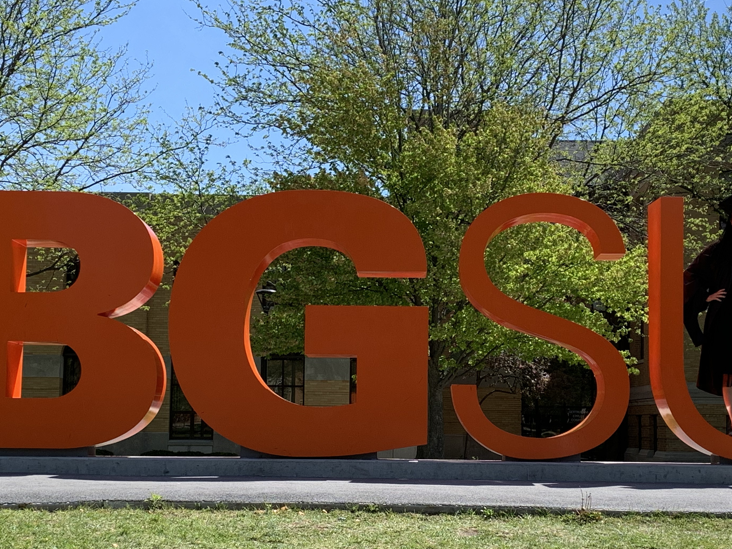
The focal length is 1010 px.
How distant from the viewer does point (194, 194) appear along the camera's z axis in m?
26.2

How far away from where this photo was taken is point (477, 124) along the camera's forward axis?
2424 cm

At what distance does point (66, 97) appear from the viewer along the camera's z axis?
25.5m

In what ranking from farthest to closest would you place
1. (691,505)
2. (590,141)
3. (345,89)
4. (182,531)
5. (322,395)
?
1. (322,395)
2. (590,141)
3. (345,89)
4. (691,505)
5. (182,531)

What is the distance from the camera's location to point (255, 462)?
1478cm

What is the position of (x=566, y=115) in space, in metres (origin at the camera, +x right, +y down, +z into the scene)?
(4.94, -3.90, 25.08)

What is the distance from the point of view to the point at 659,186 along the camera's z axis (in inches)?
1036

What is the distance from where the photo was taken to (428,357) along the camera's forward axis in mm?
15792

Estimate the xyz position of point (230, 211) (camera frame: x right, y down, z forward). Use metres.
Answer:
(-2.04, -0.95, 15.42)

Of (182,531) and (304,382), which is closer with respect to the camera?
(182,531)

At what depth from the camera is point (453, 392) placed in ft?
48.1

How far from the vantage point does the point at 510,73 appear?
2454 centimetres

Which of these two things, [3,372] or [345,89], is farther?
[345,89]

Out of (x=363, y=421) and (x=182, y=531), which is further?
(x=363, y=421)

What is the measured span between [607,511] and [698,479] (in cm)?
509

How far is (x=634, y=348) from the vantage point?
3607 cm

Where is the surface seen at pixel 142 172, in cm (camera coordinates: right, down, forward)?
(-592, -269, 2714)

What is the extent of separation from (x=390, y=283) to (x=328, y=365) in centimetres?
1329

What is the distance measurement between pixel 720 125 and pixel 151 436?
797 inches

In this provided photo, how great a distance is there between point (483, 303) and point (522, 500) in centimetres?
439

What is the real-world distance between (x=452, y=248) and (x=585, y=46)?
326 inches

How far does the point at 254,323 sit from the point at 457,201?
542 centimetres

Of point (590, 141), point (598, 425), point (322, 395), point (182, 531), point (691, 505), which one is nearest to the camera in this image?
point (182, 531)
